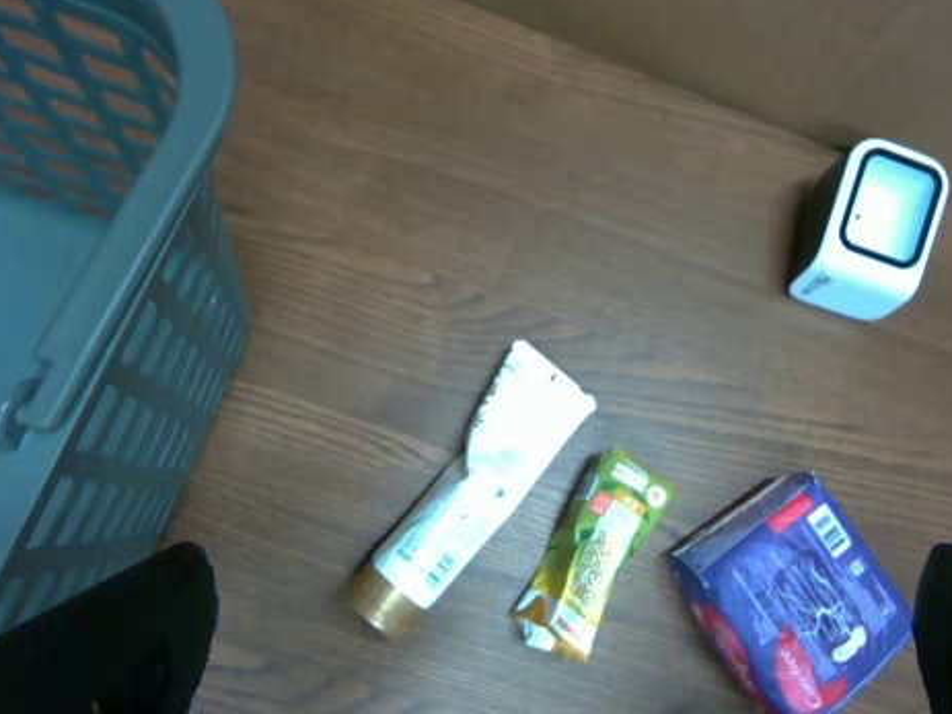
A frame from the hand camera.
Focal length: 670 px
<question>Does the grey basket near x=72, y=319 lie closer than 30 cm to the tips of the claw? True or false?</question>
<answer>true</answer>
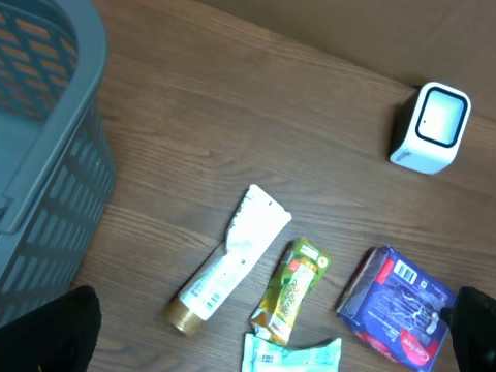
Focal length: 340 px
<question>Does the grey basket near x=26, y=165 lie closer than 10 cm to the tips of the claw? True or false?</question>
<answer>false</answer>
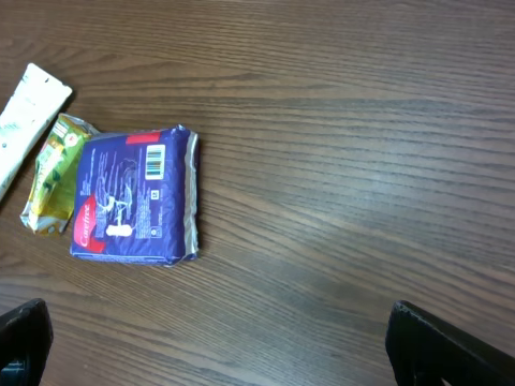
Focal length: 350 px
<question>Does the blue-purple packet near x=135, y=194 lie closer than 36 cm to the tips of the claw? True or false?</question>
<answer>true</answer>
